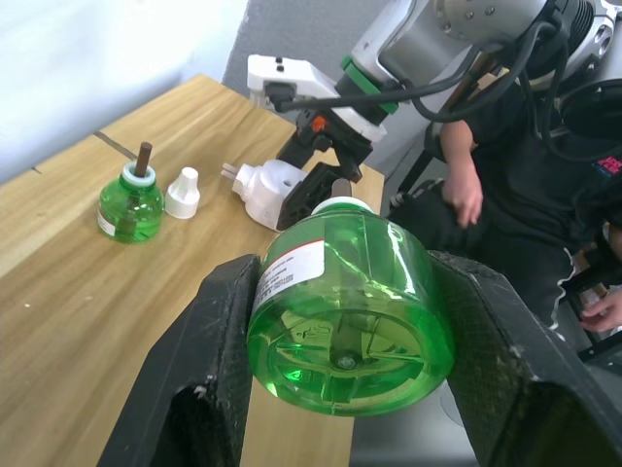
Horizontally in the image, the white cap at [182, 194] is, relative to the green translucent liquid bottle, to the left.
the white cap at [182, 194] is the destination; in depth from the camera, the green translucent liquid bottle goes farther
